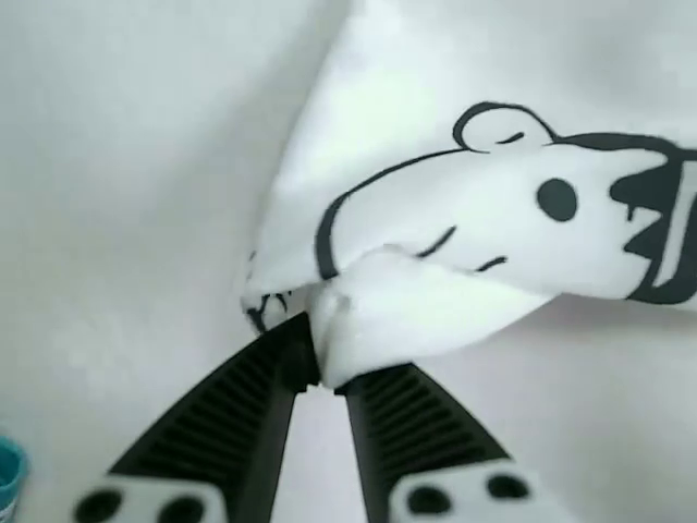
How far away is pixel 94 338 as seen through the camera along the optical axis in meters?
0.197

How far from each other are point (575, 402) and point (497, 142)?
10.3 cm

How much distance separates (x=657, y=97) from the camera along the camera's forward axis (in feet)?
0.490

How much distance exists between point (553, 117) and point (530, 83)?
0.013 m

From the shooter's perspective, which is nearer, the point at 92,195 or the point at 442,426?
the point at 442,426

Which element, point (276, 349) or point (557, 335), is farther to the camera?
point (557, 335)

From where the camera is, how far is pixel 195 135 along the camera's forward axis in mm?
174

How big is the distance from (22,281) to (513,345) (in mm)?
187

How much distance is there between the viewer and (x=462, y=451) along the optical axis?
0.087m

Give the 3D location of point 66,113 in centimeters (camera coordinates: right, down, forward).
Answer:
(-9.3, -4.9, 17.2)

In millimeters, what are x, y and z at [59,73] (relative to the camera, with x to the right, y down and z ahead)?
(-93, -61, 167)

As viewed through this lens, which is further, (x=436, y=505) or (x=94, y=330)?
(x=94, y=330)

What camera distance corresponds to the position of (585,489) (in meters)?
0.198

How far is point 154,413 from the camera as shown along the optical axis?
0.202 meters

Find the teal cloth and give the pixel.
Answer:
[9, 474]

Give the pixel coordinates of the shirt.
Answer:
(490, 185)

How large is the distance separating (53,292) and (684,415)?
0.244 m

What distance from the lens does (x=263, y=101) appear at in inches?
6.63

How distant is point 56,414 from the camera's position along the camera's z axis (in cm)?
20.6
